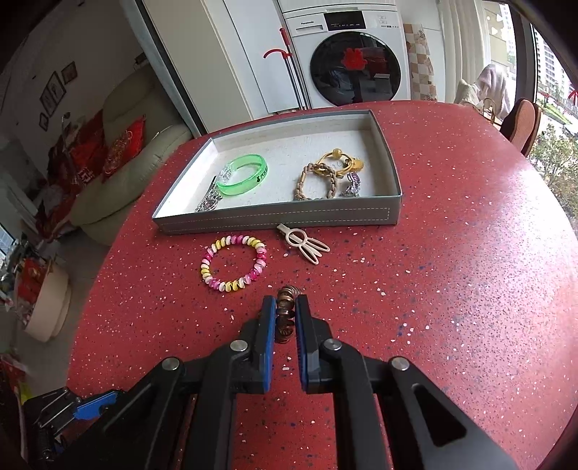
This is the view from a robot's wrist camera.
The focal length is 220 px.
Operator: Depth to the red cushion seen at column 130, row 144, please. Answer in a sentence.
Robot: The distance from the camera to the red cushion seen at column 130, row 144 comes out to 102.5 cm.
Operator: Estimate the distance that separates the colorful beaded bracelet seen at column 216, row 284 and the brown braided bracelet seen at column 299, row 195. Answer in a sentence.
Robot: The distance of the colorful beaded bracelet seen at column 216, row 284 from the brown braided bracelet seen at column 299, row 195 is about 12.6 cm.
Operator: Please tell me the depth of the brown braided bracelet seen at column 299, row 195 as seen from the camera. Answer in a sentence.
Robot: The range from the camera to the brown braided bracelet seen at column 299, row 195 is 23.5 cm.
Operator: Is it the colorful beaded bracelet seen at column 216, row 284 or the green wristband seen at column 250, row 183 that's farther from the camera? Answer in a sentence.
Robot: When the colorful beaded bracelet seen at column 216, row 284 and the green wristband seen at column 250, row 183 are compared by camera distance, the farther is the green wristband.
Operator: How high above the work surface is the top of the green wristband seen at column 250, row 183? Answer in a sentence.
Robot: The top of the green wristband seen at column 250, row 183 is 1.9 cm above the work surface.
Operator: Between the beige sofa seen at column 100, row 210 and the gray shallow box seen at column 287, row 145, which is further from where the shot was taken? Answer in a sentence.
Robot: When the gray shallow box seen at column 287, row 145 and the beige sofa seen at column 100, row 210 are compared by camera distance, the farther is the beige sofa.
